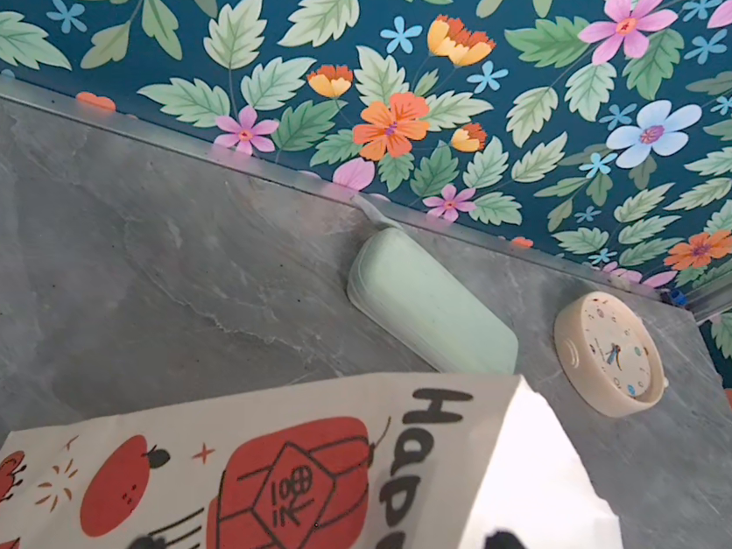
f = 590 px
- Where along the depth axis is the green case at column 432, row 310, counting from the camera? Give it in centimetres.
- 51.3 cm
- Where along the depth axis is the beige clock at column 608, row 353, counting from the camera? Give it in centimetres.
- 65.3 cm
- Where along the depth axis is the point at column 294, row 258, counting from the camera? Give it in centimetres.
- 50.9 cm
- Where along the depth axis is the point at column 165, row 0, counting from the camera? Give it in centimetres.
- 42.1 cm
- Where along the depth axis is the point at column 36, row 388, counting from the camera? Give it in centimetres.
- 35.4 cm
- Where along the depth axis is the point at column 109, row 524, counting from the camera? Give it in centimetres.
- 18.5 cm
